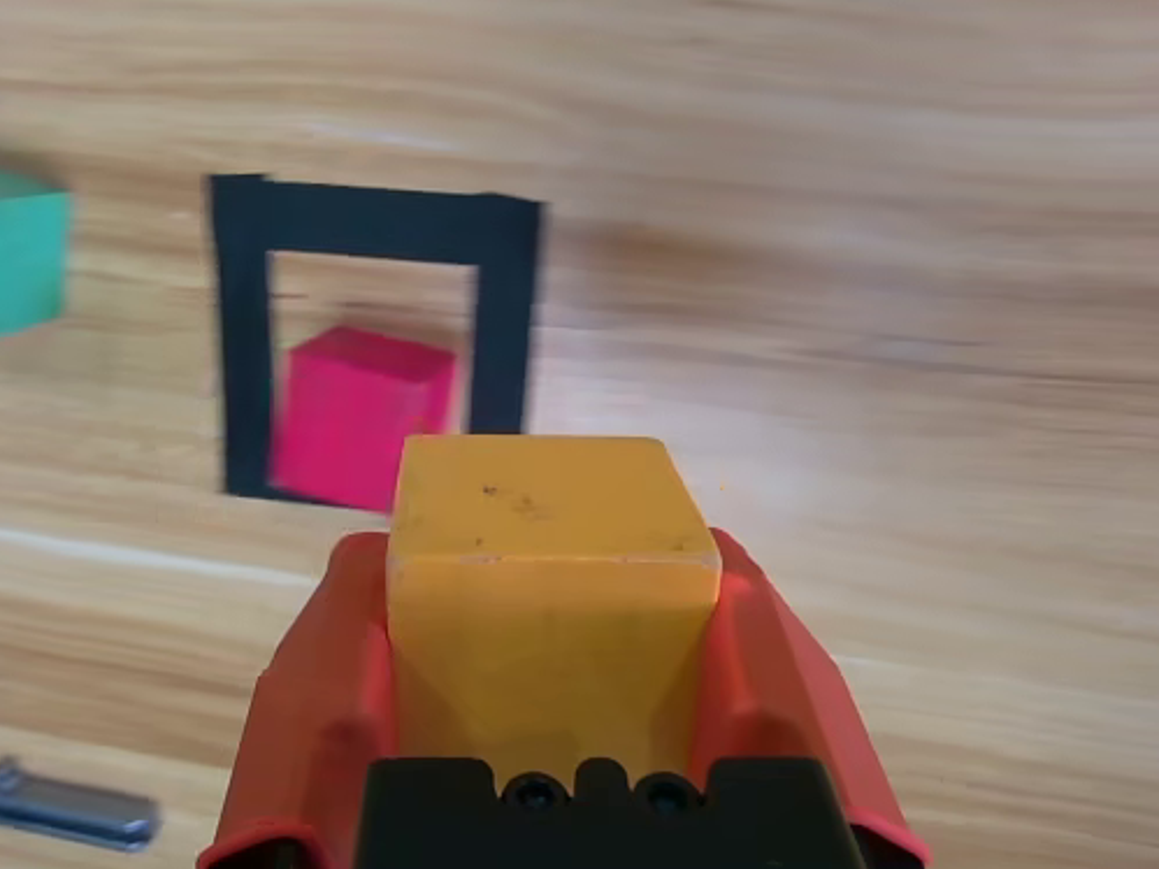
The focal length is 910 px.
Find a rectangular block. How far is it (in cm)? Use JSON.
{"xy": [551, 558], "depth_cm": 11.5}
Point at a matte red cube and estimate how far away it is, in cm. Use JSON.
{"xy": [365, 391], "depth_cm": 24.2}
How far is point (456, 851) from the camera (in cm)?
7.5
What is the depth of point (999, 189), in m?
0.234
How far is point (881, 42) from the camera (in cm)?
22.6
